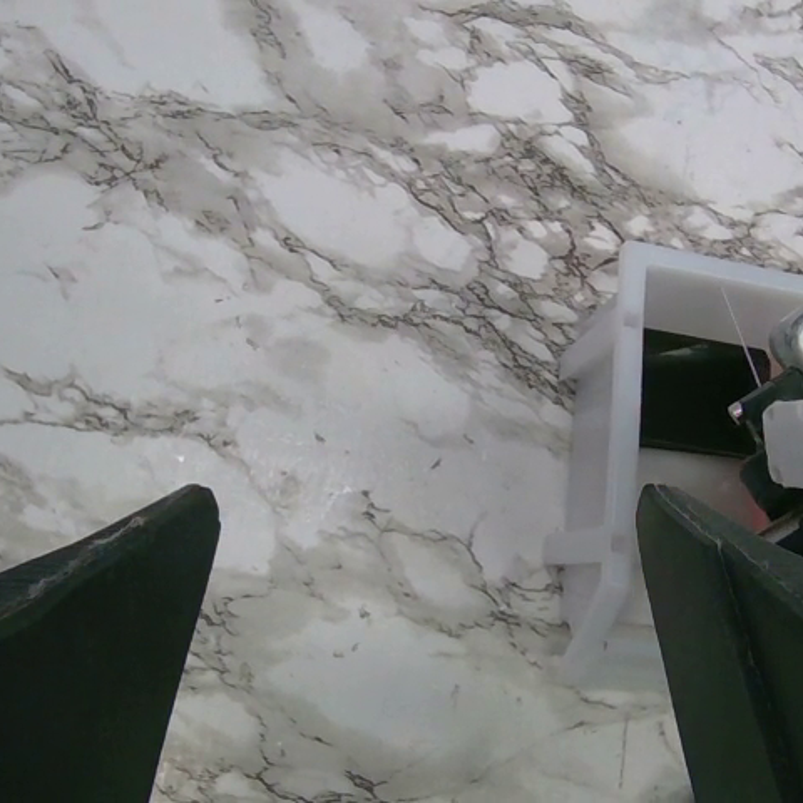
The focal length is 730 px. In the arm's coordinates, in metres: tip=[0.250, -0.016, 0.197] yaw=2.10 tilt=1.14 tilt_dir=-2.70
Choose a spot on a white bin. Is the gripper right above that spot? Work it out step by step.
White bin: at (678, 285)
Going straight down, the gripper lands at: (365, 558)
Offset right in the image ≈ 0.124 m
Offset up in the image ≈ 0.111 m
Image right, in the arm's axes = (cos(yaw), sin(yaw)) = (cos(2.10), sin(2.10)) = (-0.505, 0.863)
Image up, in the arm's axes = (-sin(yaw), cos(yaw)) = (-0.863, -0.505)
Move = offset right × image right + offset up × image up = 0.124 × (-0.505, 0.863) + 0.111 × (-0.863, -0.505) = (-0.158, 0.051) m
Goal = tip + move = (0.250, -0.016) + (-0.158, 0.051) = (0.092, 0.035) m
Length of the move = √((-0.158)² + 0.051²) = 0.166 m
Lined up (within 0.02 m)? 0.166 ≥ 0.02, so no
